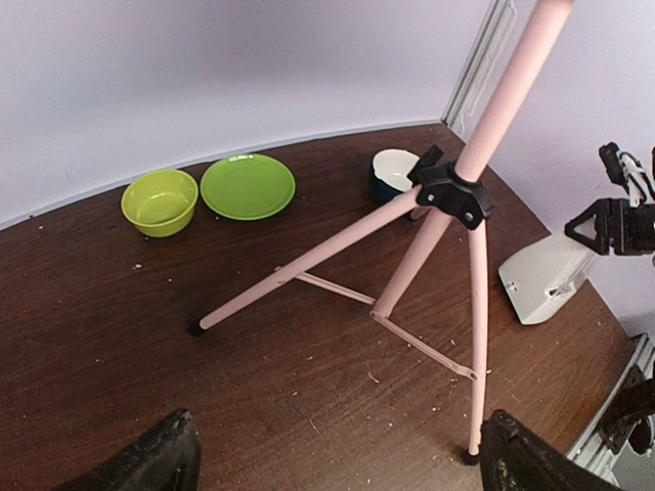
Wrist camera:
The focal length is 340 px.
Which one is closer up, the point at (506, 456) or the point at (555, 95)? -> the point at (506, 456)
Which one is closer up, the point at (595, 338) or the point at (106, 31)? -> the point at (106, 31)
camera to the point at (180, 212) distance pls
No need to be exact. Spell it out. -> four hundred seventy millimetres
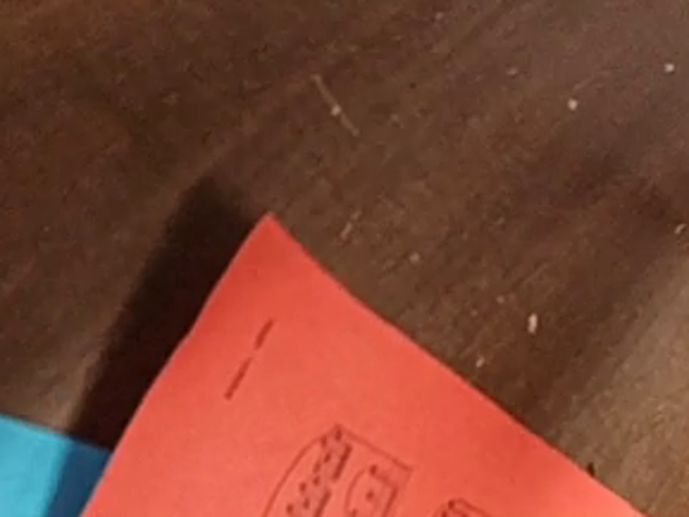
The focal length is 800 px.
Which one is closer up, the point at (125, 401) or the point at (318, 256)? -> the point at (125, 401)
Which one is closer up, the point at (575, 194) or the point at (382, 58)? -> the point at (382, 58)
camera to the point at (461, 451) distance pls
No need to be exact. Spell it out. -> two hundred twelve millimetres
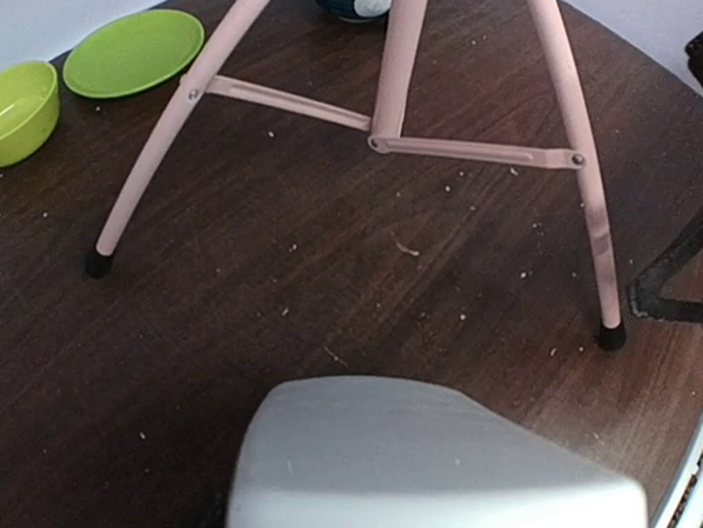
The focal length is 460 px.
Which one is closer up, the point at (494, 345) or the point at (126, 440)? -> the point at (126, 440)
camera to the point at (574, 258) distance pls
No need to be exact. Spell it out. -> three hundred thirty-six millimetres
